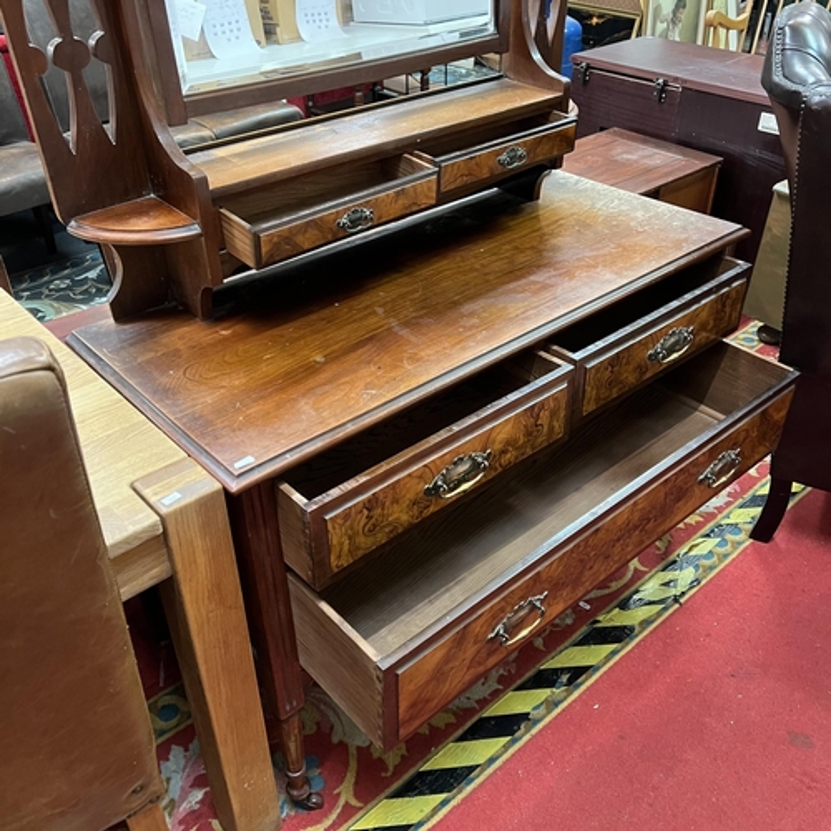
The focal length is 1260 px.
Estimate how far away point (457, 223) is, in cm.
227.5
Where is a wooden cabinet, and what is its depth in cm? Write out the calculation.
Location: (462, 421)
Endpoints: (238, 516), (737, 316)
Apparent size = √((737 − 238)² + (516 − 316)²) = 538 px
Real size ≈ 85.6 cm
Distance from the camera = focal length × real size ÷ apparent size = 1260 × 85.6 ÷ 538 = 200.5 cm
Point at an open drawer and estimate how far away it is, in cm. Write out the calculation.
Location: (534, 542)
Endpoints: (324, 687), (783, 368)
Apparent size = √((783 − 324)² + (687 − 368)²) = 559 px
Real size ≈ 92.0 cm
Distance from the camera = focal length × real size ÷ apparent size = 1260 × 92.0 ÷ 559 = 207.4 cm
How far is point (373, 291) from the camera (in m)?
2.059
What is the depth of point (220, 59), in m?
1.849
